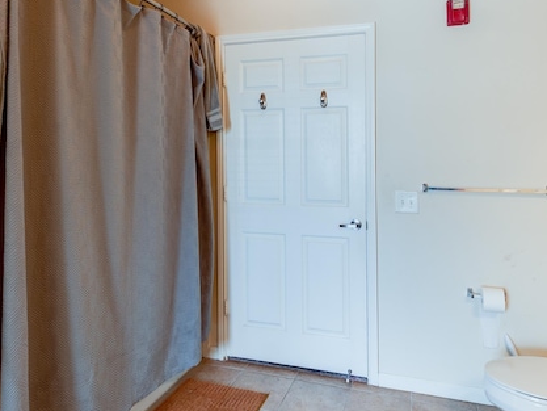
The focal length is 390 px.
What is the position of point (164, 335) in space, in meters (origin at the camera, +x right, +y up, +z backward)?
(-0.55, -0.67, -2.01)

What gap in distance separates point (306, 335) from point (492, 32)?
1.92 metres

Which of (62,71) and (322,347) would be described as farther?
(322,347)

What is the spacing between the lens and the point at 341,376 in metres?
2.27

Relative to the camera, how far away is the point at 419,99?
6.64 ft

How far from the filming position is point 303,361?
7.70 ft

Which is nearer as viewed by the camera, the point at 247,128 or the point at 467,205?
the point at 467,205

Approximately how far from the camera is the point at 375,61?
6.87 ft

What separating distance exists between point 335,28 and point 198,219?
4.29 feet

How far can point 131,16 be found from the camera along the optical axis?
1.82m

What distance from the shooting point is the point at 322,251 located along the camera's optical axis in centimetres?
226

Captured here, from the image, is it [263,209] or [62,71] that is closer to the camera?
[62,71]

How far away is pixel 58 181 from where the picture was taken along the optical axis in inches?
57.4

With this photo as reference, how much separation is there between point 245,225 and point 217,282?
0.43 m

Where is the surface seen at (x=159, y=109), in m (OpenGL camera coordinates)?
(-0.54, 0.46, -1.93)

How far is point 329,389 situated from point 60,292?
149 cm

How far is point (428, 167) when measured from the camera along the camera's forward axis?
6.63 ft

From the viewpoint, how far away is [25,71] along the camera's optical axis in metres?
1.42

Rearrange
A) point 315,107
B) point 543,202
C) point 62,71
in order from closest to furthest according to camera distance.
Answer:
point 62,71 → point 543,202 → point 315,107

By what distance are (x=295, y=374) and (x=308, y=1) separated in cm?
218

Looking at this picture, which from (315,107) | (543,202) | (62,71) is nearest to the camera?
(62,71)

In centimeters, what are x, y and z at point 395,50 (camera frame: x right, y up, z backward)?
(65, 82, -206)

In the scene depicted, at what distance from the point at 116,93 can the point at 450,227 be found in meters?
1.71
